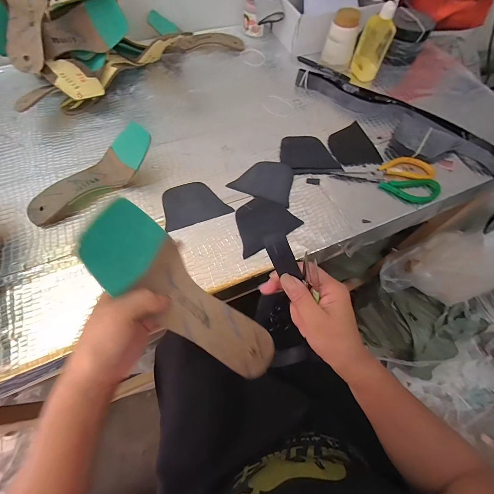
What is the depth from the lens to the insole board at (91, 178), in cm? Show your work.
Opposite edges: (35, 225), (150, 136)
True span across the line of sight ≈ 24.7 cm
Apparent span = √((150 - 35)² + (225 - 136)²) = 145 px
Focal length ≈ 260 px
Depth = focal length · true span / apparent span = 260 · 24.7 / 145 = 44.3 cm
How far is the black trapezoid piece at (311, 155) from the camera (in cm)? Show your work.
Opposite edges: (280, 161), (335, 159)
True span across the line of sight ≈ 10.9 cm
Apparent span = √((335 - 280)² + (161 - 159)²) = 55 px
Depth = focal length · true span / apparent span = 260 · 10.9 / 55 = 51.5 cm
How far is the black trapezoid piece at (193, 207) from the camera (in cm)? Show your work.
Opposite edges: (165, 230), (233, 209)
True span across the line of sight ≈ 12.6 cm
Apparent span = √((233 - 165)² + (230 - 209)²) = 71 px
Depth = focal length · true span / apparent span = 260 · 12.6 / 71 = 46.1 cm
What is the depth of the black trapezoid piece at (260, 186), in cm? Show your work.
Opposite edges: (226, 185), (289, 206)
True span across the line of sight ≈ 12.3 cm
Apparent span = √((289 - 226)² + (206 - 185)²) = 66 px
Depth = focal length · true span / apparent span = 260 · 12.3 / 66 = 48.5 cm
